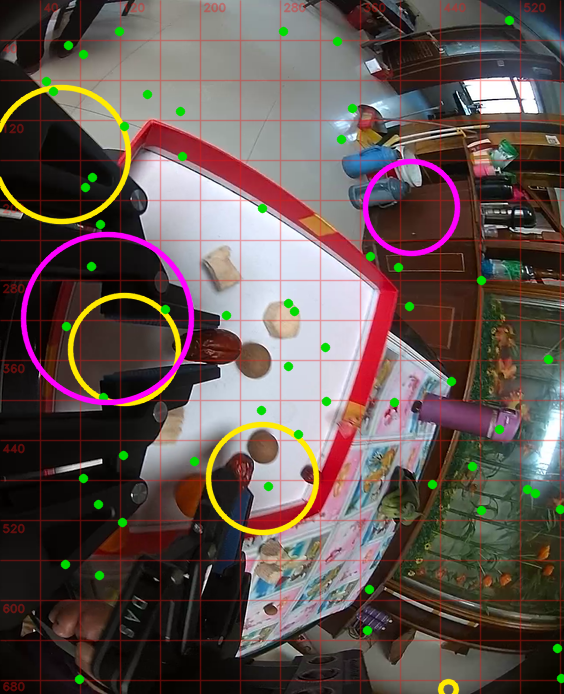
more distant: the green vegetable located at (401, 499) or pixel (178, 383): the green vegetable located at (401, 499)
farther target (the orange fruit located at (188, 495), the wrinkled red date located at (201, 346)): the orange fruit
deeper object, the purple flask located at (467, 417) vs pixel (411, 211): pixel (411, 211)
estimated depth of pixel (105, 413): 6.1 cm
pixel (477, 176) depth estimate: 95.7 cm
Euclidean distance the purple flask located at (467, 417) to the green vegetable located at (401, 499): 20.7 cm
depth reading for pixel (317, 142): 117.8 cm
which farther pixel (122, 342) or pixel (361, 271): pixel (361, 271)
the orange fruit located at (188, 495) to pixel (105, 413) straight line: 12.5 cm
